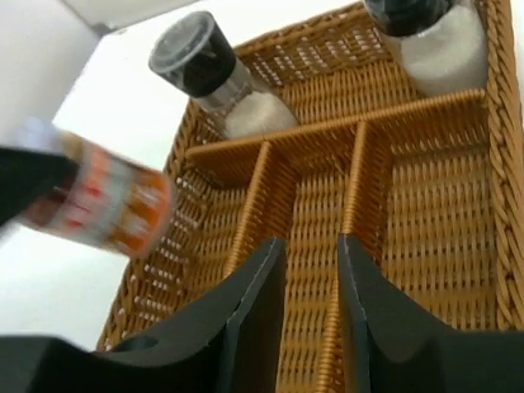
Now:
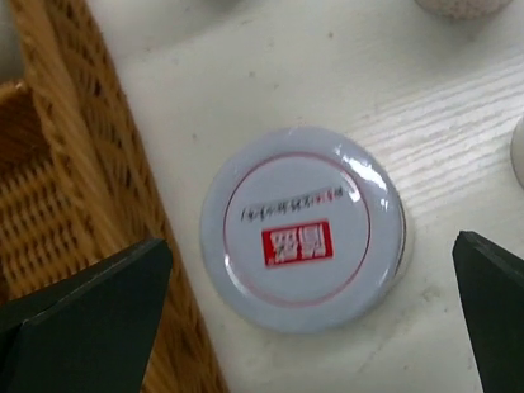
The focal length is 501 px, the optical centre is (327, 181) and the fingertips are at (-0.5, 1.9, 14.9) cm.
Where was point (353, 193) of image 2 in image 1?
out of view
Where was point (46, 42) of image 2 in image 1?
[511, 71]
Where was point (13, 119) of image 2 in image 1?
[454, 118]
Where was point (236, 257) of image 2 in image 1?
out of view
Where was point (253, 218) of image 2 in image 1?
out of view
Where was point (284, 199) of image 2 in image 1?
out of view
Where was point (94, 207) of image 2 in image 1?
[515, 175]
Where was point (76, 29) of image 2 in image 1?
[514, 77]
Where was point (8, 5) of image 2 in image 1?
[487, 47]
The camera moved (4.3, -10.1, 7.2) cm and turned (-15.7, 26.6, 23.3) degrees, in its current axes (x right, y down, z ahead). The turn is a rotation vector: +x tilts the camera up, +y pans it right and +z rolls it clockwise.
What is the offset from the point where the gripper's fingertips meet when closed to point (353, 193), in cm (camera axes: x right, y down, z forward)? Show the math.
Same point in image 1: out of view, so can't triangulate
Depth by eye ≈ 14.3 cm
Right of the camera = (x - centre x) · depth / focal length = (353 - 327) · 14.3 / 501 = 0.7 cm
Down from the camera = (y - centre y) · depth / focal length = (193 - 181) · 14.3 / 501 = 0.3 cm
From the fingertips = (right, down, depth) - fingertips = (0.7, 0.3, 14.3) - (-0.5, 1.9, 14.9) = (1.2, -1.6, -0.6) cm
If I closed now, would that point be between the fingertips? maybe
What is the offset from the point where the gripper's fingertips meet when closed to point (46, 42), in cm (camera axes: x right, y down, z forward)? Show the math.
Same point in image 1: (511, 71)
Lens distortion: small
Without the rotation = (511, 71) rotated by (15.7, -26.6, -23.3) degrees = (190, -100)
Disparity in x = 190 - 46 = 144 px
Pixels from centre = 190 - 327 = -137 px
Depth = (focal length · move right - pixels from centre · move ahead) / disparity = (501 · 4.3 - (-137) · 7.2) / 144 = (2154.3 - (-986.4)) / 144 = 3140.7 / 144 = 21.8 cm
Right of the camera ≈ -12.4 cm
Down from the camera ≈ -6.2 cm
From the fingertips = (right, down, depth) - fingertips = (-12.4, -6.2, 21.8) - (-0.5, 1.9, 14.9) = (-11.9, -8.1, 6.9) cm
If I closed now, would that point be between the fingertips? no
